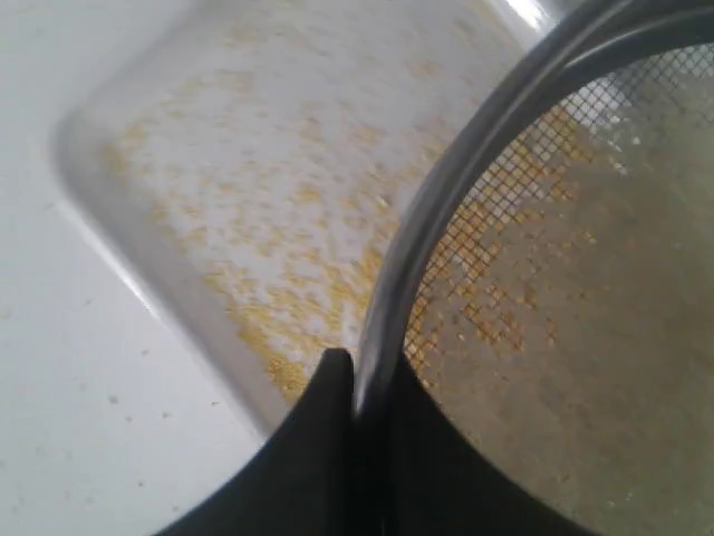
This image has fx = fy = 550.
The spot at (311,462) — depth in mm? Answer in JSON.
=> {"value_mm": 75}
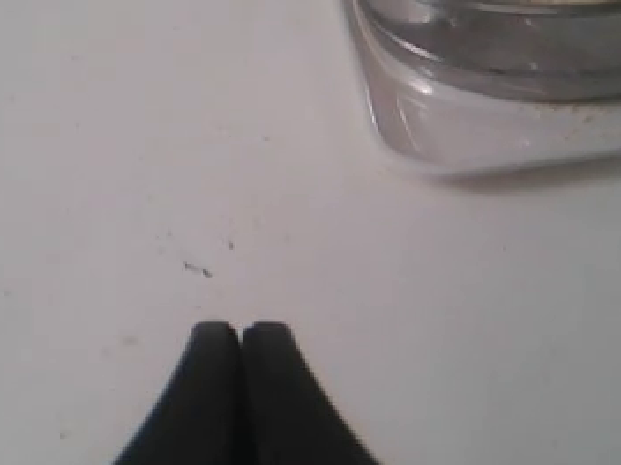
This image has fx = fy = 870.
The spot at (514,110) — depth in mm? Answer in JSON.
=> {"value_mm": 375}
